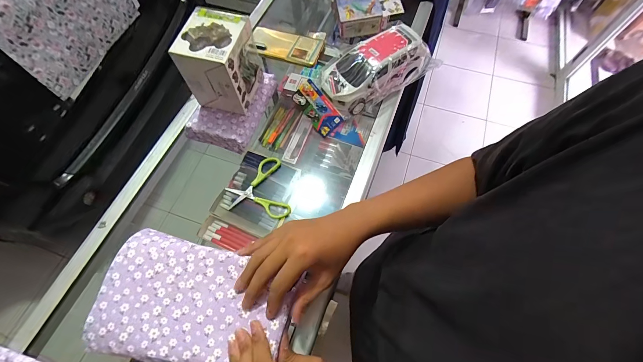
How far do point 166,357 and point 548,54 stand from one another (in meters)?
2.507

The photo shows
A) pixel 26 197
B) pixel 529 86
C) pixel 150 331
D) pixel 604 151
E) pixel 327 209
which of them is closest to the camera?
pixel 604 151

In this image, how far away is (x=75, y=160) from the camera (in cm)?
104.6

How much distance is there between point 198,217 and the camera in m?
0.748

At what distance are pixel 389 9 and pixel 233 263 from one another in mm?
565

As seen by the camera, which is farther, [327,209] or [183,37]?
[327,209]

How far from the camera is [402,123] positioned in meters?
1.351

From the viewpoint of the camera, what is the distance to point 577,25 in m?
1.821

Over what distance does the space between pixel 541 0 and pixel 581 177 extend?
2.294m

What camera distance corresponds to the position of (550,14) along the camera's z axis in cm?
182.3

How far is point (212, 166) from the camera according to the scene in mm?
731

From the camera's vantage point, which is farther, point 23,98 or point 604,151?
point 23,98

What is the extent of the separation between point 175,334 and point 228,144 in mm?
282

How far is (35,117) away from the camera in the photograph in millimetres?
1379

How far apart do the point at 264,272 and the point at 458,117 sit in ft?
5.819

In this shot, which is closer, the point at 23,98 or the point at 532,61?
the point at 23,98

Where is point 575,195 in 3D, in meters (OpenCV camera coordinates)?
(0.190, 0.011, 0.211)

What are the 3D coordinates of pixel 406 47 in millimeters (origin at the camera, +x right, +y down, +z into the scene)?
(142, -222, 470)

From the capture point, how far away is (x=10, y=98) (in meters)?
1.282

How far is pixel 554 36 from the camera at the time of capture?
73.51 inches

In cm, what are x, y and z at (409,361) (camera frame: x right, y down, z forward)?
(10.0, 20.4, 31.9)

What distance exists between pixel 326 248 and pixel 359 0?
488 millimetres

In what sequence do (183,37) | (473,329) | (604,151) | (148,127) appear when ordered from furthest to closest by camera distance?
1. (148,127)
2. (183,37)
3. (473,329)
4. (604,151)
